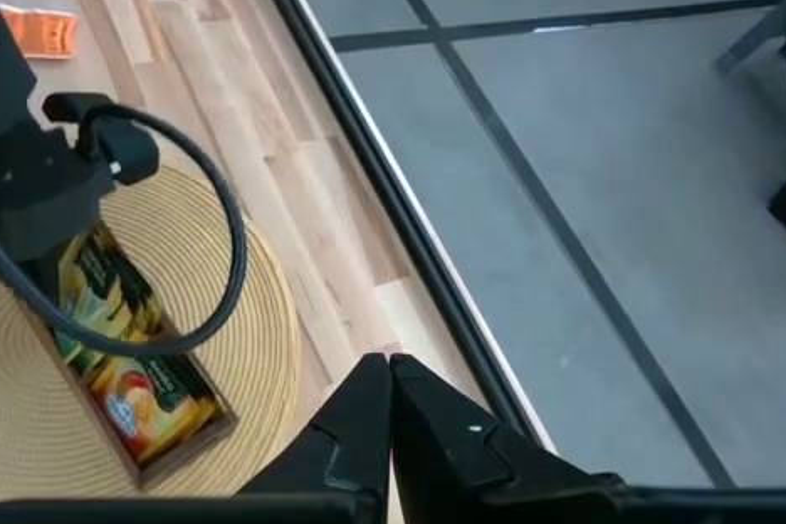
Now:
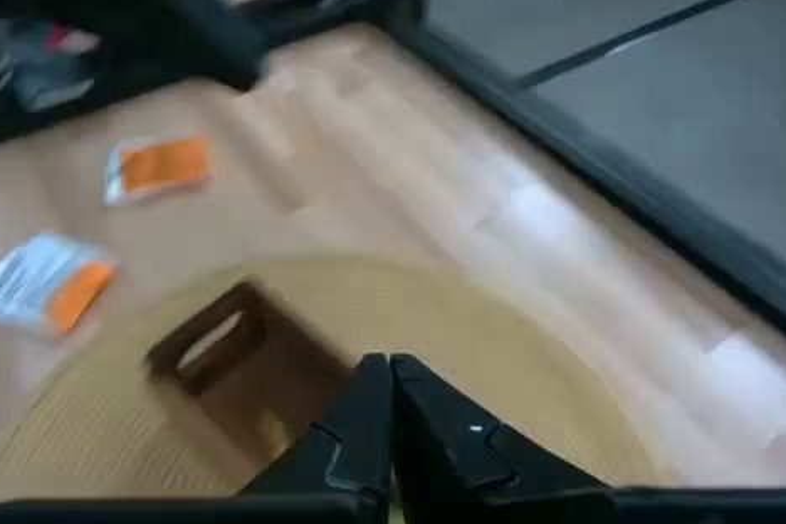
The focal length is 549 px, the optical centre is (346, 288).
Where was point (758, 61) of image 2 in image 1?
[645, 84]
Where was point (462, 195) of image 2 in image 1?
[263, 133]
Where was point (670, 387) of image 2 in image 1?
[339, 300]
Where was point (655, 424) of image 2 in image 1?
[318, 319]
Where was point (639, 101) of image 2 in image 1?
[537, 86]
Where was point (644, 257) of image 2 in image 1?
[368, 215]
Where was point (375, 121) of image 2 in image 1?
[221, 52]
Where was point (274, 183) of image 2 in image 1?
[120, 80]
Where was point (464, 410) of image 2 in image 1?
on the gripper
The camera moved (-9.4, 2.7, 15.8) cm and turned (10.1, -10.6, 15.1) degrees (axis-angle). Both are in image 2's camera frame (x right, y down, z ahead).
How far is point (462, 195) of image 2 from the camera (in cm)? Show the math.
Match in image 1: (263, 133)
Lens distortion: small
Without the rotation = (263, 133) rotated by (-10.1, 10.6, -15.1) degrees = (342, 247)
Disparity in x = 342 - 462 = -120 px
Pixels from centre = 342 - 346 = -4 px
Depth = (focal length * move right - pixels from centre * move ahead) / disparity = (549 * (-9.4) - (-4) * 15.8) / (-120) = (-5160.6 - (-63.2)) / (-120) = -5097.4 / (-120) = 42.5 cm
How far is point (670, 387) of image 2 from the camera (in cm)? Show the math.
Match in image 1: (339, 300)
Lens distortion: small
Without the rotation = (339, 300) rotated by (-10.1, 10.6, -15.1) degrees = (458, 386)
Disparity in x = 458 - 670 = -212 px
Pixels from centre = 458 - 346 = 112 px
Depth = (focal length * move right - pixels from centre * move ahead) / disparity = (549 * (-9.4) - 112 * 15.8) / (-212) = (-5160.6 - 1769.6) / (-212) = -6930.2 / (-212) = 32.7 cm
